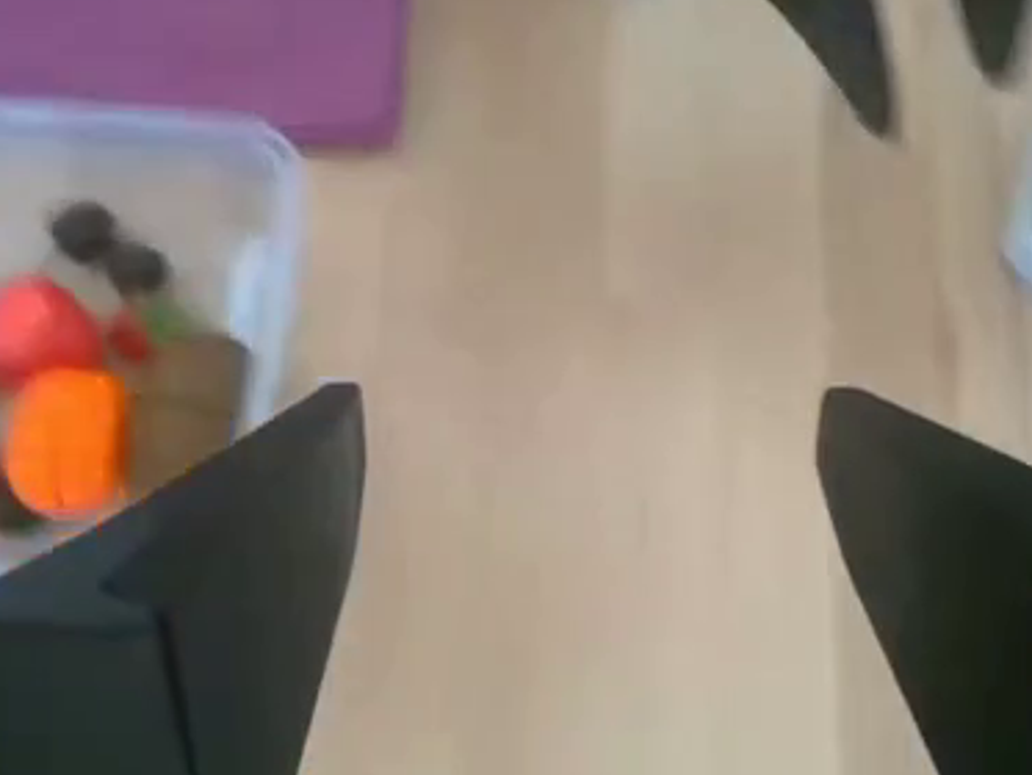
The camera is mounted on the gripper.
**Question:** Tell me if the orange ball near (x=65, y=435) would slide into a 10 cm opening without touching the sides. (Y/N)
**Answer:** Y.

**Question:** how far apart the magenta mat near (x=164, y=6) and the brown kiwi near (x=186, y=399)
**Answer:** I get 20.0 cm.

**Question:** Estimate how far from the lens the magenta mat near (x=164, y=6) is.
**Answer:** That's 41.4 cm.

